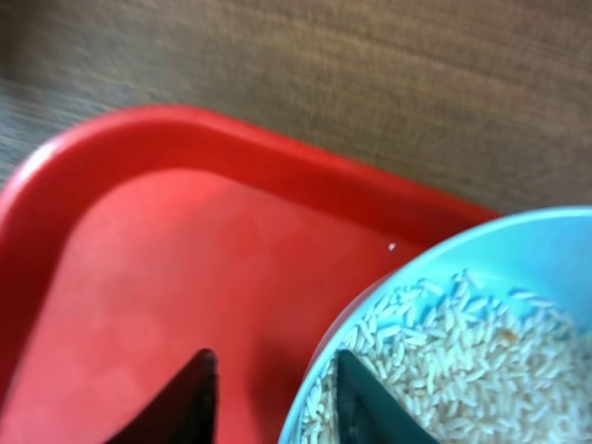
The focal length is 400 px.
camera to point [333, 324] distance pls 5 inches
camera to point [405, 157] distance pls 5 inches
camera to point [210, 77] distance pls 5 inches
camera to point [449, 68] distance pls 5 inches
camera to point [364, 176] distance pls 4 inches
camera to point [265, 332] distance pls 5 inches
